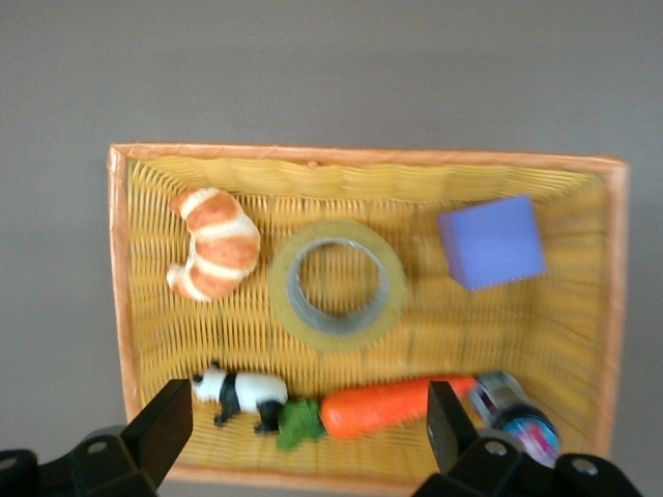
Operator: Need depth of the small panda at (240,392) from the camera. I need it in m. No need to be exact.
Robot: 0.36
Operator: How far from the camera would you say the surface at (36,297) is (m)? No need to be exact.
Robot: 0.40
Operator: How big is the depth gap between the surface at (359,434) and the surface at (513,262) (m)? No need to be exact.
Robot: 0.07
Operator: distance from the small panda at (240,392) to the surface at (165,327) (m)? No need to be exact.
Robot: 0.09
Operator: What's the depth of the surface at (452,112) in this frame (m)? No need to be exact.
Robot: 0.36
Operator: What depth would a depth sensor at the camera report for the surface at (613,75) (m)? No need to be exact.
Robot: 0.35
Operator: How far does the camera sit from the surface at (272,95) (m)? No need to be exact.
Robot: 0.36
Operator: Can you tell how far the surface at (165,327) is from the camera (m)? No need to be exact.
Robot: 0.37
